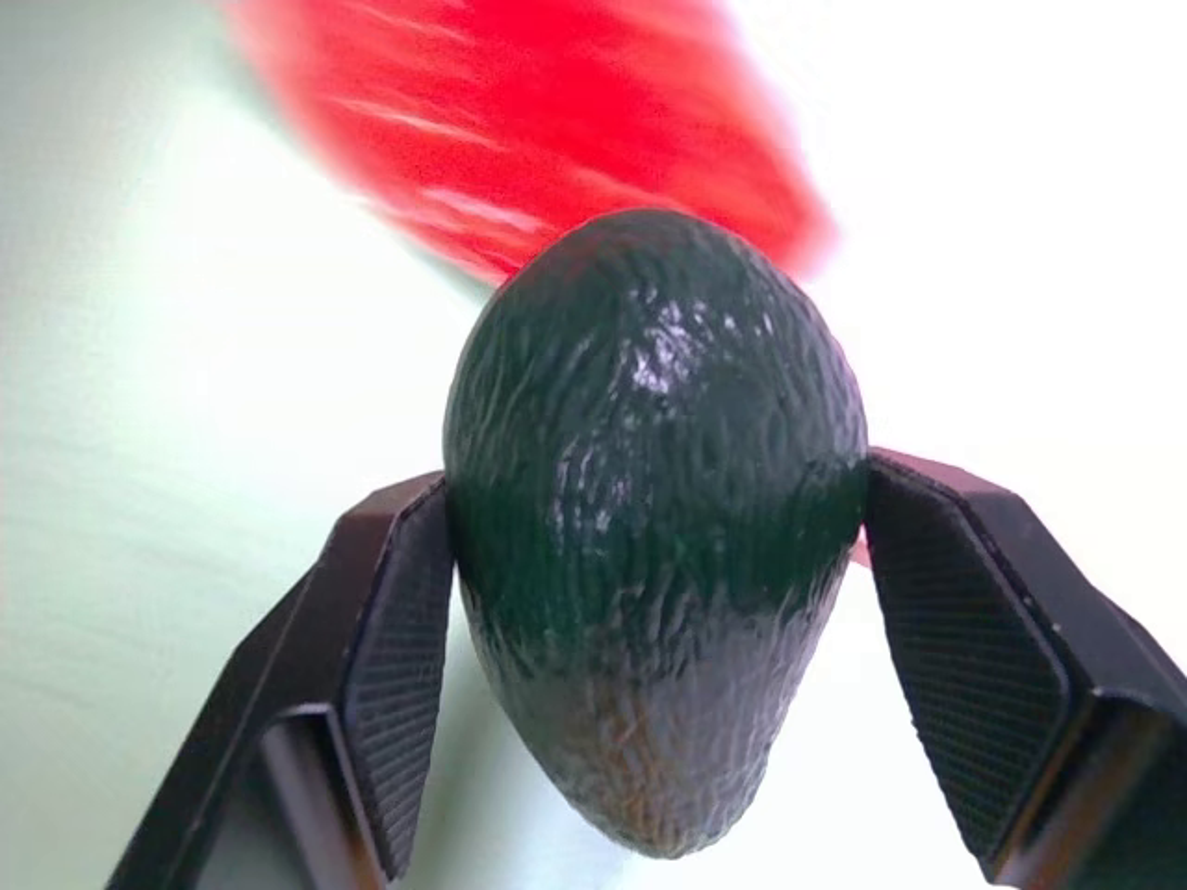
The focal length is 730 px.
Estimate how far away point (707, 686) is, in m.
0.079
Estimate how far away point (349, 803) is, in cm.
6.2
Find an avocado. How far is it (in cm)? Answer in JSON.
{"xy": [657, 445], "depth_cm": 7.1}
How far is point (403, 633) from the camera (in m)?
0.071
